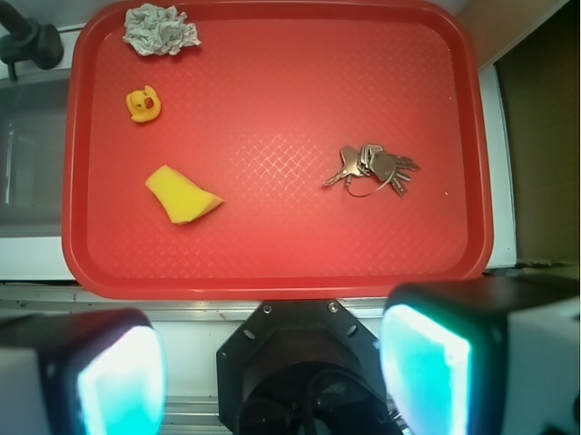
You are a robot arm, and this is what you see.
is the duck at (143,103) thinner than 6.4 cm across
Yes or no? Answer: yes
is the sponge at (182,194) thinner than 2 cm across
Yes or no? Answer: no
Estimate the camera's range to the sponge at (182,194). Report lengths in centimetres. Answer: 26.2 cm
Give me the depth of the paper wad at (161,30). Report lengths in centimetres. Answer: 26.3 cm
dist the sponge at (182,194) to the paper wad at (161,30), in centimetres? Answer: 15.4 cm
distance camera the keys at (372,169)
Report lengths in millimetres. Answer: 283 mm
